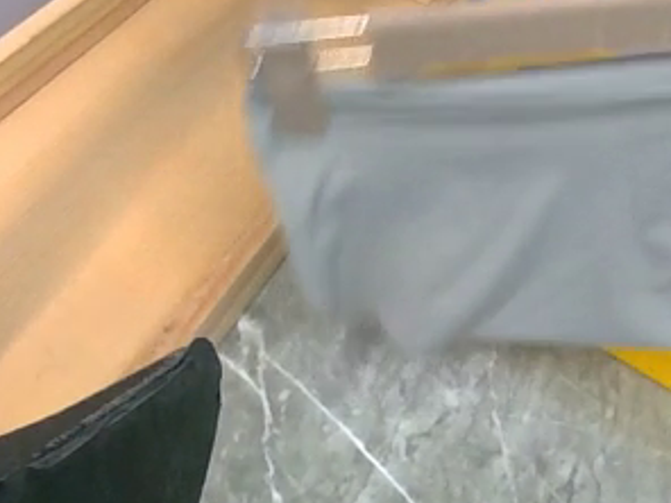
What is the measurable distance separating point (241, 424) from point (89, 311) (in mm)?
120

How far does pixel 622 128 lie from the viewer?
0.394m

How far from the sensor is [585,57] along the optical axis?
0.366 meters

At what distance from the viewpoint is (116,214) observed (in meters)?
0.627

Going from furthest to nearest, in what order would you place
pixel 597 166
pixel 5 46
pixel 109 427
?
pixel 5 46, pixel 597 166, pixel 109 427

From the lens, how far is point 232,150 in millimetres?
677

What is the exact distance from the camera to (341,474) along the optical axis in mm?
534

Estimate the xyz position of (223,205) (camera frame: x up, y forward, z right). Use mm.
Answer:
(32, 643, -76)

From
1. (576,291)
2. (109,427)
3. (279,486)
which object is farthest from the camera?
(279,486)

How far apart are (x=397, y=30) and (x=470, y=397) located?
11.44 inches

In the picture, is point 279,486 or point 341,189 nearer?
point 341,189

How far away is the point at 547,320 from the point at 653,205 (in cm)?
10.5

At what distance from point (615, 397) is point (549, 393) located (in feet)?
0.157

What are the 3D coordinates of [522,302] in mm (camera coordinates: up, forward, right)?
(-29, 493, 106)

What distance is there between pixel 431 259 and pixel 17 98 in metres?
0.359

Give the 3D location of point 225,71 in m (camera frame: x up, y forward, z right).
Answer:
(0.142, 0.727, -0.084)

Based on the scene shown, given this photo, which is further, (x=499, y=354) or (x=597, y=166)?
(x=499, y=354)

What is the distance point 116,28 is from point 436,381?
0.387 meters

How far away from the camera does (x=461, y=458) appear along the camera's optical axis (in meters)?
0.547

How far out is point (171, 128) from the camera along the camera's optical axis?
682 mm

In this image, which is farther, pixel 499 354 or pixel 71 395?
pixel 499 354

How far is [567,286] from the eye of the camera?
18.97 inches

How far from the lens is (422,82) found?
377 mm
